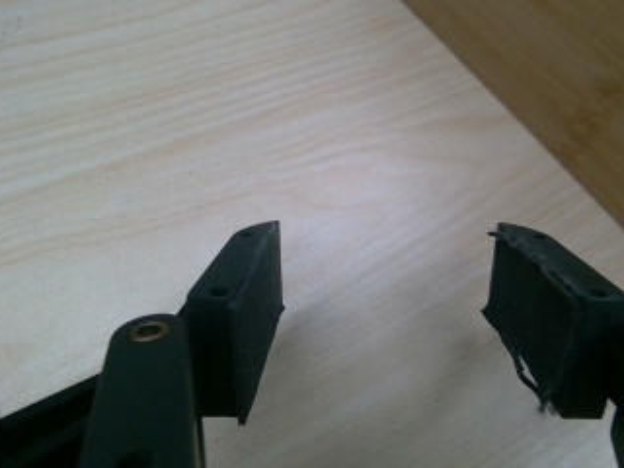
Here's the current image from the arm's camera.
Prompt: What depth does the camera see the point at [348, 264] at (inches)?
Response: 4.8 inches

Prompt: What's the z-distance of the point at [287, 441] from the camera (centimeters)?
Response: 10.0 centimeters

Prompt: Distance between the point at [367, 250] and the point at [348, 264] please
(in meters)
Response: 0.007 meters

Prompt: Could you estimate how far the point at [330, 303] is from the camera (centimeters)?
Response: 11.7 centimeters

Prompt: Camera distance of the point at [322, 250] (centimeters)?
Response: 12.6 centimeters

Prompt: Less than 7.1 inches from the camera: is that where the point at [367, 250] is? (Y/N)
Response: Y

